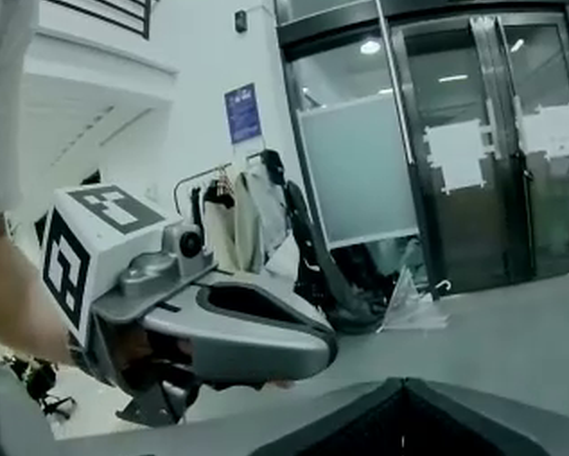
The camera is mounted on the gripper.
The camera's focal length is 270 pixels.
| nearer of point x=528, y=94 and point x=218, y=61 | point x=528, y=94 |
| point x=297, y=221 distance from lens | 2.0 m |
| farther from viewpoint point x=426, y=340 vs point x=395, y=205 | point x=395, y=205 |
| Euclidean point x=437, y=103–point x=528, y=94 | 0.8 m |
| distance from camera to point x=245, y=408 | 1.6 m |
